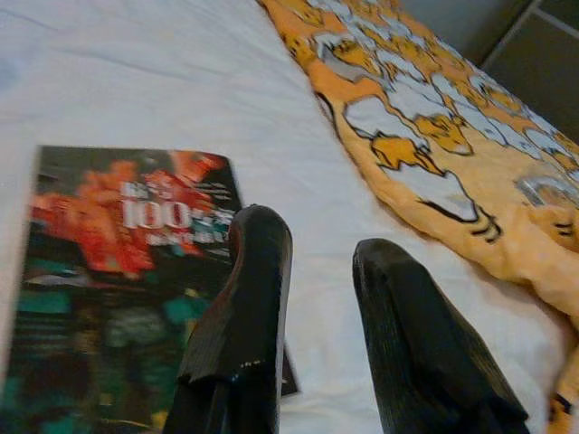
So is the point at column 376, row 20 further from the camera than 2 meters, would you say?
Nope.
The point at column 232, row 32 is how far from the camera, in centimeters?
53.4 centimeters.
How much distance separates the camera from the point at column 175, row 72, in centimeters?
39.8 centimeters.
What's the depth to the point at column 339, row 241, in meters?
0.322 meters.
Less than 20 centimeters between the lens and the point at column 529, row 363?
Nope.
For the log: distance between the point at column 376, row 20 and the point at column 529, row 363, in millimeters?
889 millimeters.
